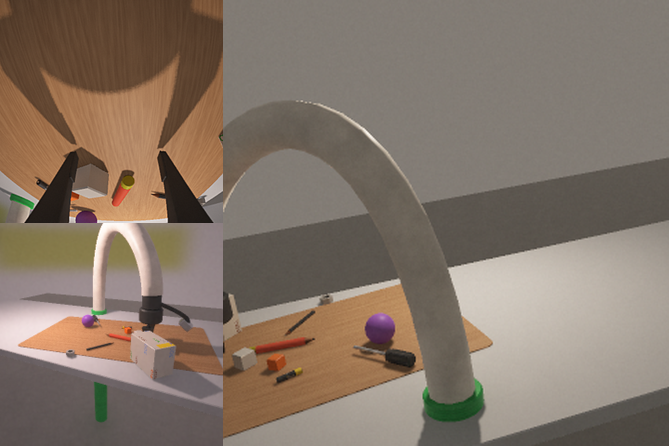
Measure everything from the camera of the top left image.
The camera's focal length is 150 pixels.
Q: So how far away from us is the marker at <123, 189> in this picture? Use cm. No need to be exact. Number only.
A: 16
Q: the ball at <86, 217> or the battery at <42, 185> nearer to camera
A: battery
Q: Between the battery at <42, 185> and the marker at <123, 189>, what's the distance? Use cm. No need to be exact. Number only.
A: 13
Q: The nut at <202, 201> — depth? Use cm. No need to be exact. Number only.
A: 24
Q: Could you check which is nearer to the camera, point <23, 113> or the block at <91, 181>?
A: point <23, 113>
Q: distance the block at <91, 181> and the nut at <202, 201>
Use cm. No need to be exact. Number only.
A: 28
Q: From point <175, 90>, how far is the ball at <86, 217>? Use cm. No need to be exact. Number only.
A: 35
